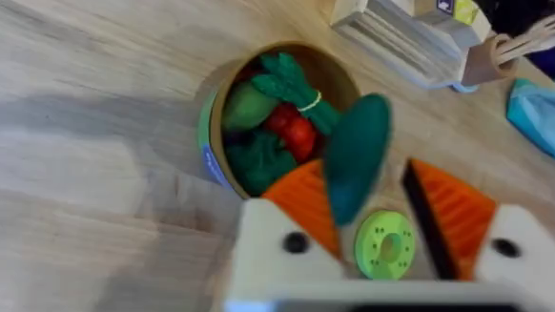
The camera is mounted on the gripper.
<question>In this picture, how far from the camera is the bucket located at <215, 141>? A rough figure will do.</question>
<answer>Close to 245 mm.</answer>
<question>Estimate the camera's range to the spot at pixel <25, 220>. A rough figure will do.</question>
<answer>It's about 270 mm away.</answer>
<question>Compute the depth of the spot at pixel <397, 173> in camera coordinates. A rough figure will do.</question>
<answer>Roughly 462 mm from the viewpoint.</answer>
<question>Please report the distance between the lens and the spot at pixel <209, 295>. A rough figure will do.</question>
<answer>Roughly 339 mm from the viewpoint.</answer>
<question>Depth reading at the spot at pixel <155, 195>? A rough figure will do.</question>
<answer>Somewhere near 316 mm.</answer>
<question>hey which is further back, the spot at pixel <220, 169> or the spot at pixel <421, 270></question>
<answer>The spot at pixel <421, 270>, by depth.</answer>
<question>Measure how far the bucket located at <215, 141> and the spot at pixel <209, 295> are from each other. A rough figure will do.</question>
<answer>Close to 176 mm.</answer>
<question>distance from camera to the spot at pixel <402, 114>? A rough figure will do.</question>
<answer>Roughly 467 mm from the viewpoint.</answer>
